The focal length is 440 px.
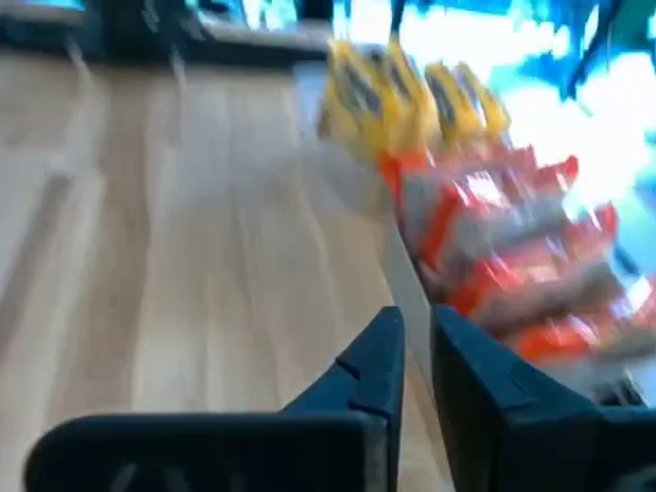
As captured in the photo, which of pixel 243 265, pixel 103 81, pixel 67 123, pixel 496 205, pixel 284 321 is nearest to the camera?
pixel 496 205

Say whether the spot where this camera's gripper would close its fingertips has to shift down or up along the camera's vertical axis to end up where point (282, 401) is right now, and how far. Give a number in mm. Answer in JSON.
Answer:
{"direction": "down", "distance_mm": 82}

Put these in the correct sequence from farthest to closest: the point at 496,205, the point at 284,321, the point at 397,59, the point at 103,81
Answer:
the point at 103,81
the point at 397,59
the point at 284,321
the point at 496,205

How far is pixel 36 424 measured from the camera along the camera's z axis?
26.8cm

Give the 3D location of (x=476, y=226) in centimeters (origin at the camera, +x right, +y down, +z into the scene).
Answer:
(9.5, -1.3, 27.4)

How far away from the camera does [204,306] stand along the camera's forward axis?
0.34 metres

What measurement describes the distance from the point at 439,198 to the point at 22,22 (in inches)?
21.42

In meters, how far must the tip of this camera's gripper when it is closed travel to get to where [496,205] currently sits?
0.20

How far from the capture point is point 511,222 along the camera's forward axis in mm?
282

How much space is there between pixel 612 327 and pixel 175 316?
279 millimetres

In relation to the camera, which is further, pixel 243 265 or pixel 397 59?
pixel 397 59

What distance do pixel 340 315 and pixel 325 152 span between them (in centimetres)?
22.1

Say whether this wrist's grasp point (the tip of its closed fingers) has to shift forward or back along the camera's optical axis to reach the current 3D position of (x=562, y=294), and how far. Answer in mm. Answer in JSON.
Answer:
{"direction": "forward", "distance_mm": 139}

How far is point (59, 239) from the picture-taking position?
14.38 inches

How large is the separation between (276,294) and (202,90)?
325mm

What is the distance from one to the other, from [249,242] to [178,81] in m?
0.29

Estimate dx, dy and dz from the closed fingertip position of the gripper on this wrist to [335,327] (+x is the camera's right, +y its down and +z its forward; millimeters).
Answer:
(-16, 43, 231)

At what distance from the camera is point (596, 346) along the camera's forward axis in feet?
0.68

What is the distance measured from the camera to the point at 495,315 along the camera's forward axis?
246mm

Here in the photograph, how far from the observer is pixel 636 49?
3.74 meters

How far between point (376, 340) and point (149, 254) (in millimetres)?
320

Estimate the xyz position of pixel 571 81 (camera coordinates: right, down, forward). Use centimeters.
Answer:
(182.3, -123.4, 312.1)

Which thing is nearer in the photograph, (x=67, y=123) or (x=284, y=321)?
(x=284, y=321)

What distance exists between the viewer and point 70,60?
1.846ft

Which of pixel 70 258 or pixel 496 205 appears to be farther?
pixel 70 258

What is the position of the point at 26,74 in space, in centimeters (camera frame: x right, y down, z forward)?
(-33.0, -18.9, 52.7)

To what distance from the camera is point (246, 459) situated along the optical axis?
3.6 centimetres
